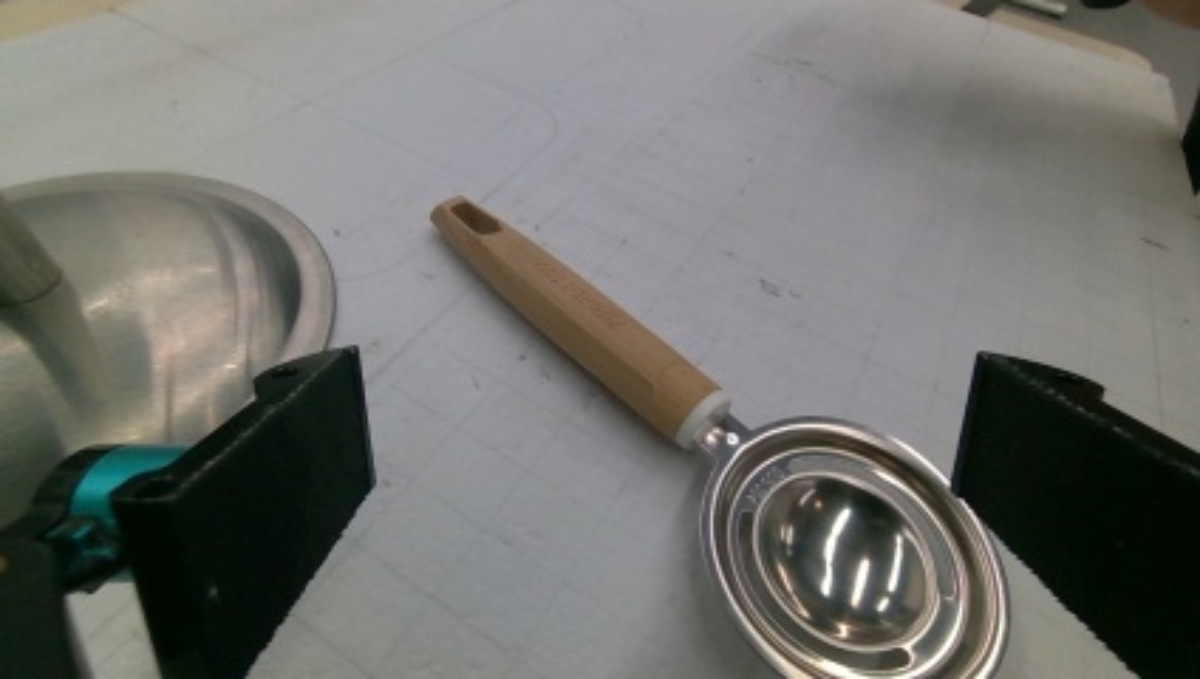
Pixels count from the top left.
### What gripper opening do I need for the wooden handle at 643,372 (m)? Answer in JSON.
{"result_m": 0.019}

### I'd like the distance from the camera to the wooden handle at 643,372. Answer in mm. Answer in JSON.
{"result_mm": 169}

